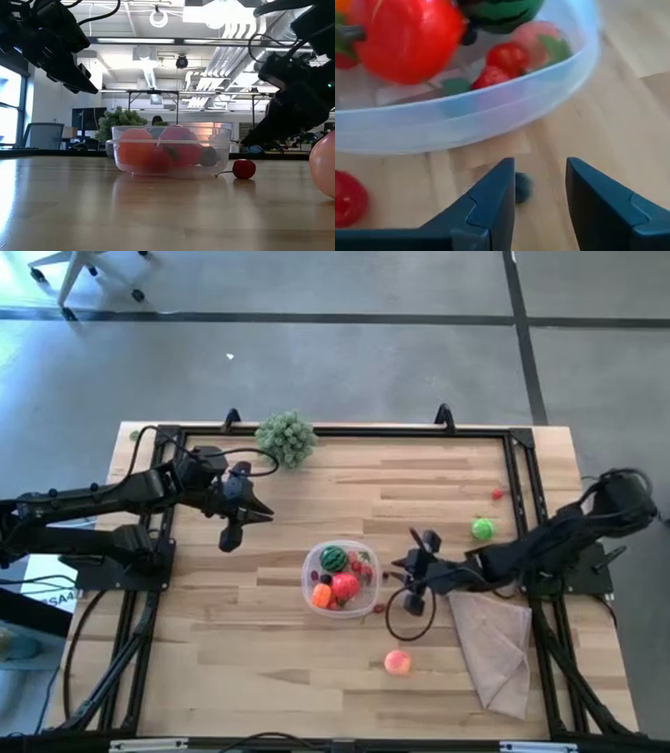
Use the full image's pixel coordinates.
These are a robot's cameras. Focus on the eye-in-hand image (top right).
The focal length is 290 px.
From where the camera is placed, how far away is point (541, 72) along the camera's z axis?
0.376 ft

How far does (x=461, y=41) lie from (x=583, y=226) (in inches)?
5.42

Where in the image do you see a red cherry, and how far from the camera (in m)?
[336,198], 0.126 m

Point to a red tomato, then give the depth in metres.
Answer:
(406, 27), 0.138 metres

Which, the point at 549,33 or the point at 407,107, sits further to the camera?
the point at 549,33

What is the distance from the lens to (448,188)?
14.7 cm

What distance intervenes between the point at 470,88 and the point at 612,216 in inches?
3.72

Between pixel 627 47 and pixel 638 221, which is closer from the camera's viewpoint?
pixel 638 221

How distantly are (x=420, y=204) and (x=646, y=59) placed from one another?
17.8 centimetres

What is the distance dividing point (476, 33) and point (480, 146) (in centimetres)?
7.8

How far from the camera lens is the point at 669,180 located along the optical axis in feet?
0.50

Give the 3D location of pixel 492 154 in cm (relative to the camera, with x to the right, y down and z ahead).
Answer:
(-0.5, 1.6, 15.7)

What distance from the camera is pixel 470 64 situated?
185 mm

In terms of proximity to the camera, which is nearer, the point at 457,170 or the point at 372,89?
the point at 457,170

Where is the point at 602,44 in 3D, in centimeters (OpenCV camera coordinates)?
(7.4, -6.0, 20.7)

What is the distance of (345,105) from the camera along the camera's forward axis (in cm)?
17.2

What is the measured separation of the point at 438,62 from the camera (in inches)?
5.99

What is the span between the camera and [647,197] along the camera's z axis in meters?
0.15

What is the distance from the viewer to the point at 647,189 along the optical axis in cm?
14.9
